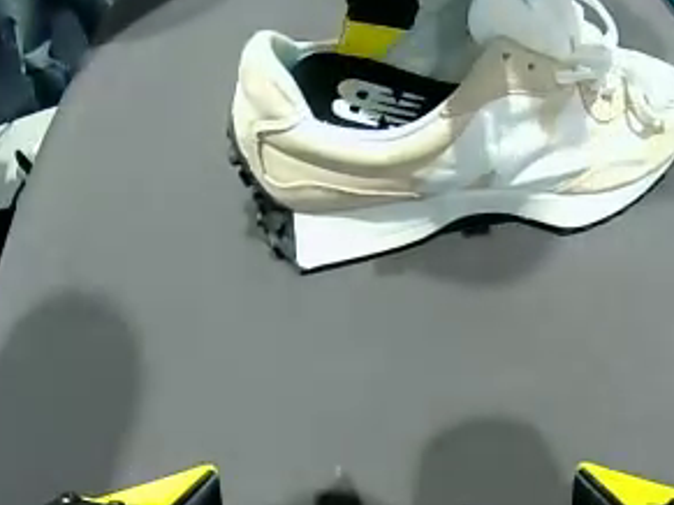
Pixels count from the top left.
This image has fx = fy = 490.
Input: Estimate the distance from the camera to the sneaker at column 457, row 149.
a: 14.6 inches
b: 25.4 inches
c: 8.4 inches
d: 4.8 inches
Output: c
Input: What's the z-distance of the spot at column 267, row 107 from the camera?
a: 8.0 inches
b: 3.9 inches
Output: a
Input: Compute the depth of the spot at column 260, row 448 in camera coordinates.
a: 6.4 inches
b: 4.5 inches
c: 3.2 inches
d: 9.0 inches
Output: d
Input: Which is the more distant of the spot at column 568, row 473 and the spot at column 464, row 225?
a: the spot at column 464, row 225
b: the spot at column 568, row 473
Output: a
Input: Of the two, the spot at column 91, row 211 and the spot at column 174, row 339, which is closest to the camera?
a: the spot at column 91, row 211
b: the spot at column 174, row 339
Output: b
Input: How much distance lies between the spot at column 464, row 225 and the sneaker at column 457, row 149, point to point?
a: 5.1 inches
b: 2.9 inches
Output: b
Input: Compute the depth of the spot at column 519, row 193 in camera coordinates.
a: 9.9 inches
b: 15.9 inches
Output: a
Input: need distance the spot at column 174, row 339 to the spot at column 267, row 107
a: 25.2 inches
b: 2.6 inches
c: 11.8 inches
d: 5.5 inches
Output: d
